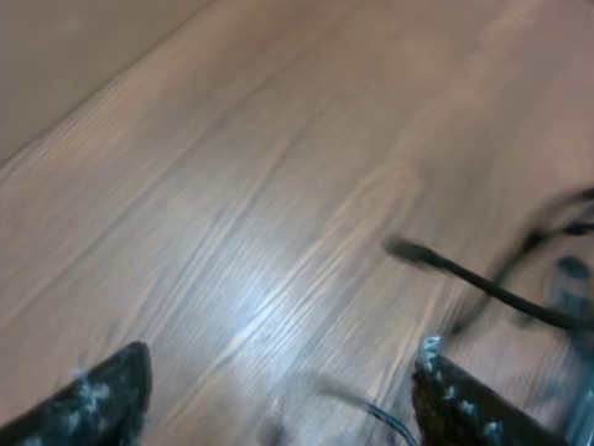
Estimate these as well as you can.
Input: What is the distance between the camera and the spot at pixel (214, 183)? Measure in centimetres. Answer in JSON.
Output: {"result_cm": 54.5}
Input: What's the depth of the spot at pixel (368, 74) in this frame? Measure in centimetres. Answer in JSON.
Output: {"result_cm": 64.2}
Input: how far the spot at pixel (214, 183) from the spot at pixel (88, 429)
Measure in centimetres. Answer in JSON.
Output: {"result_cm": 49.3}
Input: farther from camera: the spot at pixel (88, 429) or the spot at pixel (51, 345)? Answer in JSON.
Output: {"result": "spot at pixel (51, 345)"}
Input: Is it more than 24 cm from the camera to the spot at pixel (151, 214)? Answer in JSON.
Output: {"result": true}
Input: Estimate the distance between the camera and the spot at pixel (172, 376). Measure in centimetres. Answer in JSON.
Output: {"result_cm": 45.6}
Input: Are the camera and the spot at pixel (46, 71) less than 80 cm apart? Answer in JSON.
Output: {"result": true}
